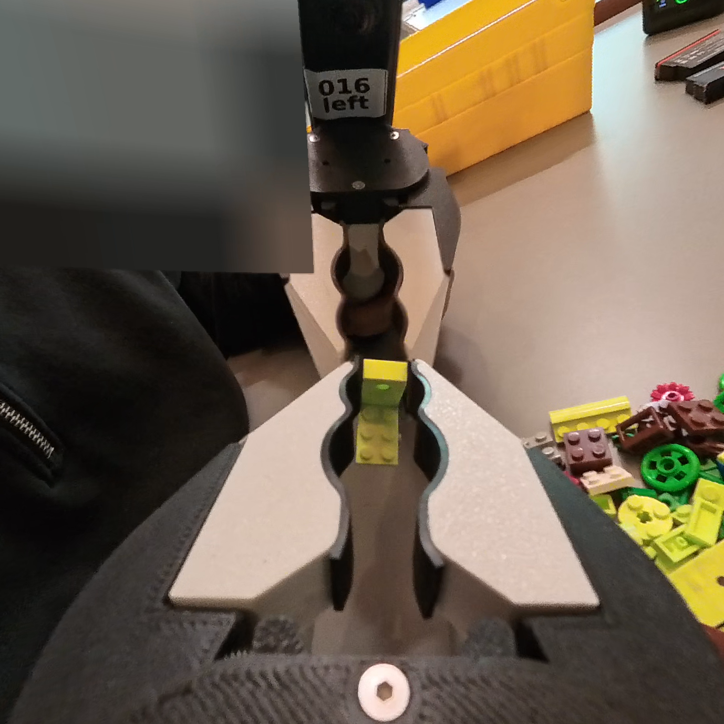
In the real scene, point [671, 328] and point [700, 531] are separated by 0.11 meters, point to point.
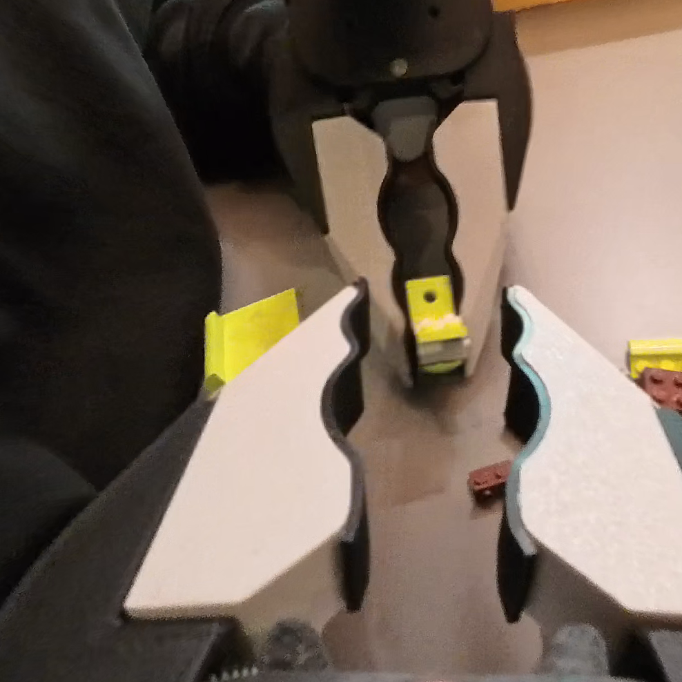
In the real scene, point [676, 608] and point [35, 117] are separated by 0.26 meters, point to point.
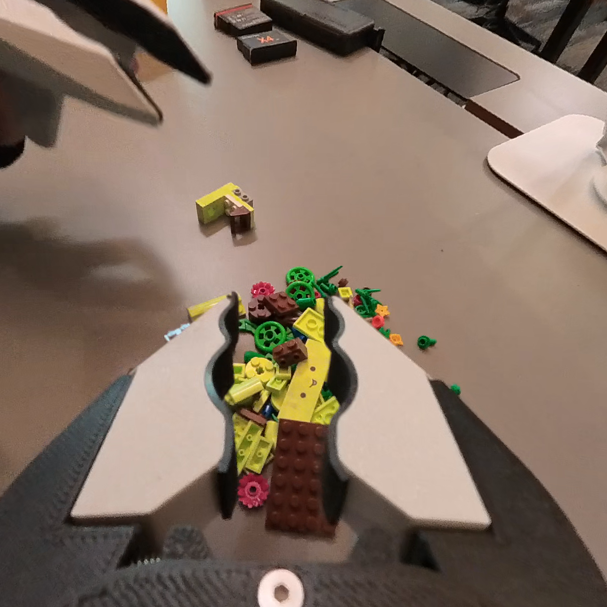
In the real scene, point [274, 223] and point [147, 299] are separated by 0.11 meters, point to point.
